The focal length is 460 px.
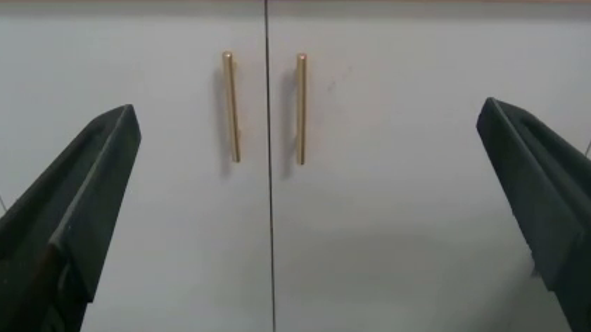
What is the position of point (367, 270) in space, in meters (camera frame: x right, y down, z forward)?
(0.112, 0.165, 0.743)

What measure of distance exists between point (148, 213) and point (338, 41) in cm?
37.3

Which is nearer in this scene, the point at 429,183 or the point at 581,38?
the point at 581,38

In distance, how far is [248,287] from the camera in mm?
774

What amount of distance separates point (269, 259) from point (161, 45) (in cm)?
37.8

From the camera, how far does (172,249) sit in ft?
2.351

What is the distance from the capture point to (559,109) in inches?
21.74

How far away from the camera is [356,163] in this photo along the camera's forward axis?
0.607 metres

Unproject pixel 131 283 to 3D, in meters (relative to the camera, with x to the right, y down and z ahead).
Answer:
(-0.277, 0.197, 0.770)

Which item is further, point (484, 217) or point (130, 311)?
point (130, 311)

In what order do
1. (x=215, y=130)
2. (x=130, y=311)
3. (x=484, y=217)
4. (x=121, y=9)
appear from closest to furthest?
(x=121, y=9) → (x=215, y=130) → (x=484, y=217) → (x=130, y=311)

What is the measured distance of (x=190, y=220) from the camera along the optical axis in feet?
2.213

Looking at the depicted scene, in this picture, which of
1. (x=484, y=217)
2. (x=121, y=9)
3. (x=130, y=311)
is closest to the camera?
(x=121, y=9)

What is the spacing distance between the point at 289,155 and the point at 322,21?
185mm

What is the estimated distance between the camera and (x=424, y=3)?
1.545 ft

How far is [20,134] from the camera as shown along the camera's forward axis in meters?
0.582

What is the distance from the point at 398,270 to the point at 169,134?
0.416 meters

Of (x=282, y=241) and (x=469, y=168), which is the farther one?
(x=282, y=241)

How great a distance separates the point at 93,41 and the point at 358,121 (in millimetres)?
323

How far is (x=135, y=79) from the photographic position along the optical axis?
53.0 centimetres

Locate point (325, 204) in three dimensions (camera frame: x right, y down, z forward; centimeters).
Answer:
(4.0, 5.4, 65.3)

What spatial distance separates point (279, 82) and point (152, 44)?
14.9 cm

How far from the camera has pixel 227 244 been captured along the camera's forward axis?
0.707 metres
